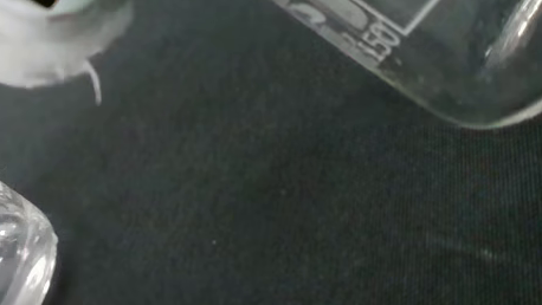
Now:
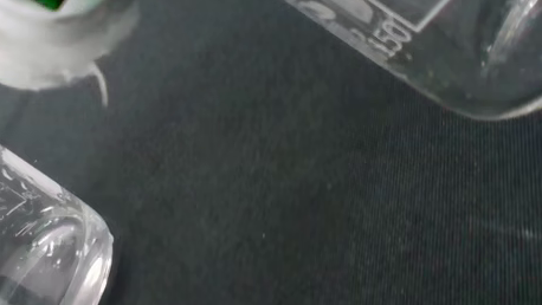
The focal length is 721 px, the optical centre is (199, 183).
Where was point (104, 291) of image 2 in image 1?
[46, 295]
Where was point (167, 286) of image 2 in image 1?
[112, 293]
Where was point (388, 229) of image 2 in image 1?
[343, 242]
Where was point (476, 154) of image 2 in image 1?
[435, 166]
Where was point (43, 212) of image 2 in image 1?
out of view
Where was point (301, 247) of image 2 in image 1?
[252, 257]
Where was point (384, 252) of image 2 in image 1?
[338, 266]
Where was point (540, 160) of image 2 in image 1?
[501, 175]
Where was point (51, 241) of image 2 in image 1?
out of view
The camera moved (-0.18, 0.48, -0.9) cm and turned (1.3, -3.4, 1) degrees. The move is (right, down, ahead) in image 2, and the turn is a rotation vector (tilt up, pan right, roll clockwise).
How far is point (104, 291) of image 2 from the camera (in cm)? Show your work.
In image 1: (46, 295)
Lens distortion: small
Without the rotation = (46, 295) rotated by (-1.3, 3.4, -1) degrees = (92, 313)
Shift in y = 313 - 291 = 22 px
Pixels from centre = 313 - 183 = 130 px
Depth = (focal length * move down - pixels from centre * move ahead) / shift = (721 * 0.48 - 130 * (-0.9)) / 22 = (346.08 - (-117)) / 22 = 463.08 / 22 = 21.0 cm
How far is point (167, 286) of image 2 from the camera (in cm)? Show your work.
In image 1: (112, 293)
Lens distortion: small
Without the rotation = (112, 293) rotated by (-1.3, 3.4, -1) degrees = (157, 310)
Shift in y = 310 - 286 = 24 px
Pixels from centre = 310 - 183 = 127 px
Depth = (focal length * move down - pixels from centre * move ahead) / shift = (721 * 0.48 - 127 * (-0.9)) / 24 = (346.08 - (-114.3)) / 24 = 460.38 / 24 = 19.2 cm
